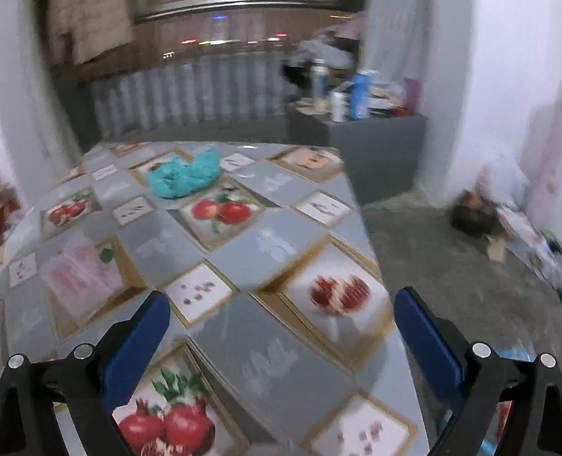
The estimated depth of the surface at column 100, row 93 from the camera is 191.1 cm.
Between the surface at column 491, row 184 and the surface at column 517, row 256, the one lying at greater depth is the surface at column 491, row 184.
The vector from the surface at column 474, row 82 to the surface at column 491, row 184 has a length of 50.2 cm.
